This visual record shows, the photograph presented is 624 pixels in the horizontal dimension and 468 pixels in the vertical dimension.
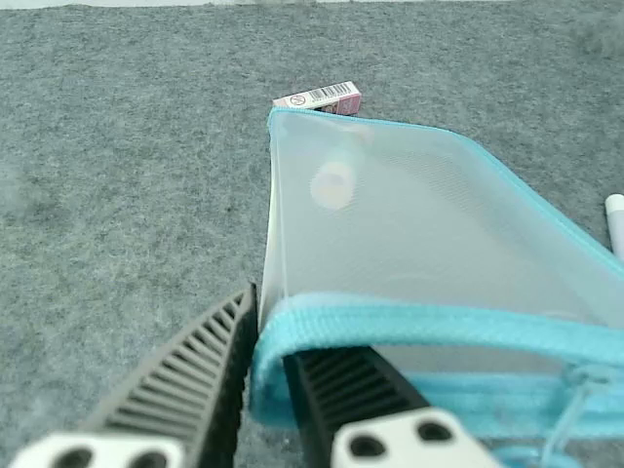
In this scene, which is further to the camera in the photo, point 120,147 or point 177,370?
point 120,147

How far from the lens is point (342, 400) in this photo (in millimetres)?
85

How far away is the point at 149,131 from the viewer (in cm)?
26.1

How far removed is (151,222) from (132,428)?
167mm

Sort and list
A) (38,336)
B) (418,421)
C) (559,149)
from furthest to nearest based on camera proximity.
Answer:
(559,149) > (38,336) > (418,421)

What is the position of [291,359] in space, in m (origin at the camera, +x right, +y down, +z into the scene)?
(-0.003, 0.028, 0.099)

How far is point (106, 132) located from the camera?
25.8cm

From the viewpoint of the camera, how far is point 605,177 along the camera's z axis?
0.946ft

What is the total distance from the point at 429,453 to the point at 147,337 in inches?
6.43

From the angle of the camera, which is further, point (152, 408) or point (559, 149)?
point (559, 149)

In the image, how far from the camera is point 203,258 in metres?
0.225

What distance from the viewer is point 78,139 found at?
254 millimetres

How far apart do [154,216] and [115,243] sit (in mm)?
23

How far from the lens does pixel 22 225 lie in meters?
0.223

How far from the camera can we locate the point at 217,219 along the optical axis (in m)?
0.237

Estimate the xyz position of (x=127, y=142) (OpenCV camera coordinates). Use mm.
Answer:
(-102, -53, 255)

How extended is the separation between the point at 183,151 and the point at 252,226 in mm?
63

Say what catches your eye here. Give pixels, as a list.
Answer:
- pouch (419, 225)
